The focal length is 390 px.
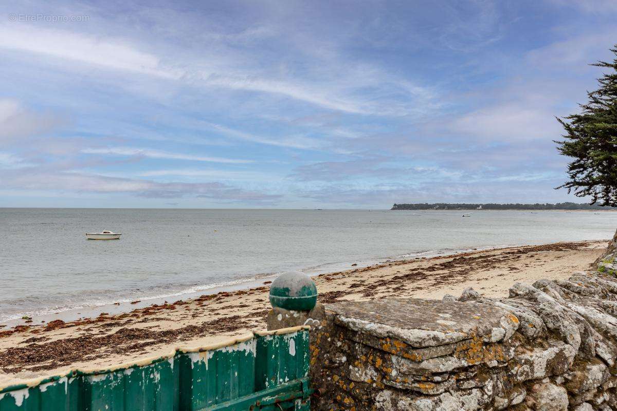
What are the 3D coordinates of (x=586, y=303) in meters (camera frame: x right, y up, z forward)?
(3.66, -1.29, 5.20)

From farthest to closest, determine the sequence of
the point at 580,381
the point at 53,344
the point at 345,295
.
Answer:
the point at 345,295, the point at 53,344, the point at 580,381

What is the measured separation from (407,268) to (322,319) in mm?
21709

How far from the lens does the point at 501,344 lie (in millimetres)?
3633

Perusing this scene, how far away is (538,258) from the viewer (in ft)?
74.7

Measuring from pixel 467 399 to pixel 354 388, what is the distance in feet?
3.10

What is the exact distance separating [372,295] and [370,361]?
12.7 m

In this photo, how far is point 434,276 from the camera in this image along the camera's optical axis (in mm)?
20094

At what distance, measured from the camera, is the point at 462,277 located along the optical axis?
18.4 metres

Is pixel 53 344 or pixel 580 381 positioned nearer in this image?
pixel 580 381

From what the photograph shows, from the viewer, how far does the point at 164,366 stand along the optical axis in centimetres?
270

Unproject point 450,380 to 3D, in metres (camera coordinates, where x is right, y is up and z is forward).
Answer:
(1.18, -1.46, 3.29)

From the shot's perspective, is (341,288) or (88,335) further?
(341,288)

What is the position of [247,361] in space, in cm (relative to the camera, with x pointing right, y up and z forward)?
(-48, -121, 306)

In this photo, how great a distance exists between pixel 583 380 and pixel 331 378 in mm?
2531

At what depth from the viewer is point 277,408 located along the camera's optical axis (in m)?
3.27

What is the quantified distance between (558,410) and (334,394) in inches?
83.0

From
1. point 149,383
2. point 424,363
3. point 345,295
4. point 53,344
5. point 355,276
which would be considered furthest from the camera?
point 355,276

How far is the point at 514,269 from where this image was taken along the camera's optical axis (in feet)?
62.3

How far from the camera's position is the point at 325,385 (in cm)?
367

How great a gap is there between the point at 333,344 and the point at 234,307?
12.0 m

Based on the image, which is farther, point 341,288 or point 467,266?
point 467,266

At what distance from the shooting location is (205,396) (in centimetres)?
285
